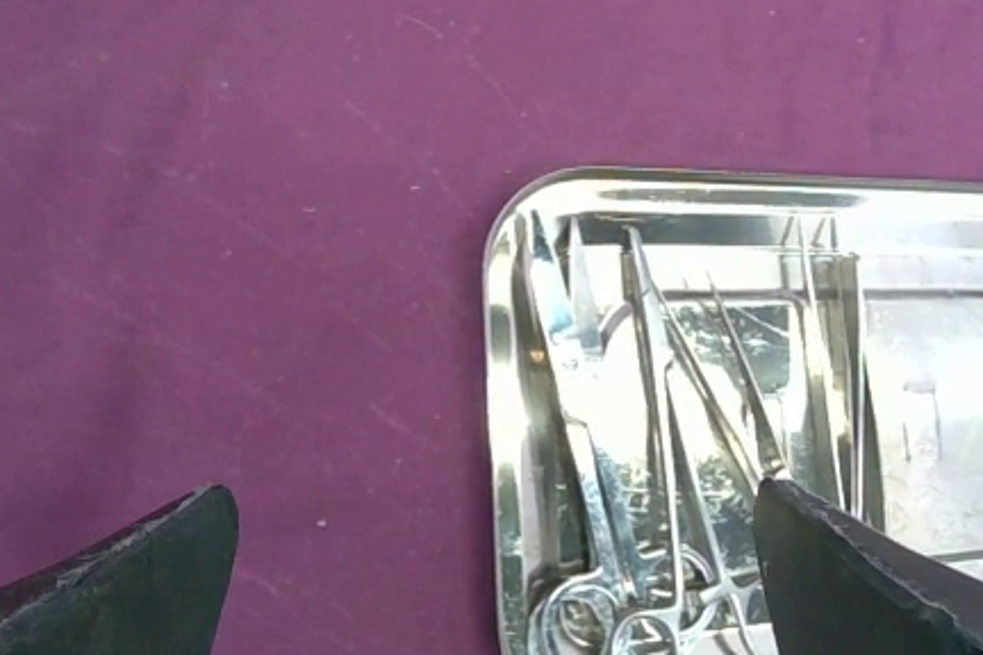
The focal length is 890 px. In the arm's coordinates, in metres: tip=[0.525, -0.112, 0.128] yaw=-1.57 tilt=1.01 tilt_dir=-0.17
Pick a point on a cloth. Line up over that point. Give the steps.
Cloth: at (183, 85)
Going straight down, the gripper lands at: (411, 487)
Offset right in the picture ~ -0.066 m
Offset up in the picture ~ 0.110 m
Picture right, in the arm's axes = (cos(yaw), sin(yaw)) = (cos(-1.57), sin(-1.57)) = (0.001, -1.000)
Picture up, in the arm's axes = (-sin(yaw), cos(yaw)) = (1.000, 0.001)
Move = offset right * picture right + offset up * picture up = -0.066 * (0.001, -1.000) + 0.110 * (1.000, 0.001) = (0.110, 0.066) m
Goal = tip + move = (0.525, -0.112) + (0.110, 0.066) = (0.635, -0.046) m
Length of the move = sqrt(0.110**2 + 0.066**2) = 0.128 m
Lined up to begin with (within 0.02 m)? 0.128 >= 0.02, so no
